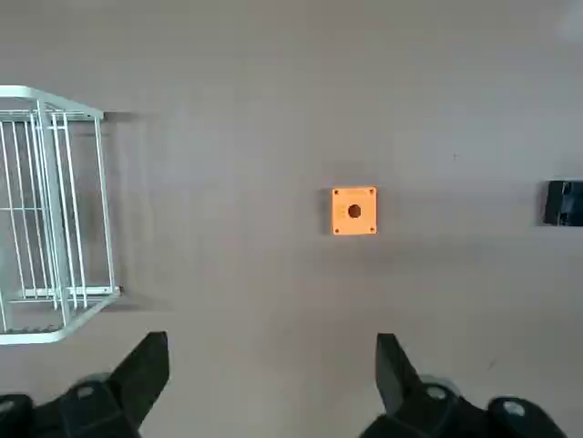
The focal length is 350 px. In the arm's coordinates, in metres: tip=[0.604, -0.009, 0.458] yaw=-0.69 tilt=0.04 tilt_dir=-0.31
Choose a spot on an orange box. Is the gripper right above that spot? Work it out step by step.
Orange box: at (352, 203)
Where the gripper would land: (282, 224)
Offset right in the image ≈ 0.116 m
Offset up in the image ≈ 0.037 m
Image right, in the arm's axes = (cos(yaw), sin(yaw)) = (cos(-0.69), sin(-0.69)) = (0.771, -0.637)
Image up, in the arm's axes = (-sin(yaw), cos(yaw)) = (0.637, 0.771)
Move = offset right × image right + offset up × image up = 0.116 × (0.771, -0.637) + 0.037 × (0.637, 0.771) = (0.113, -0.045) m
New position = tip + move = (0.604, -0.009) + (0.113, -0.045) = (0.717, -0.054) m
Distance to move = √(0.113² + (-0.045)²) = 0.122 m
Lined up (within 0.02 m)? 0.122 ≥ 0.02, so no
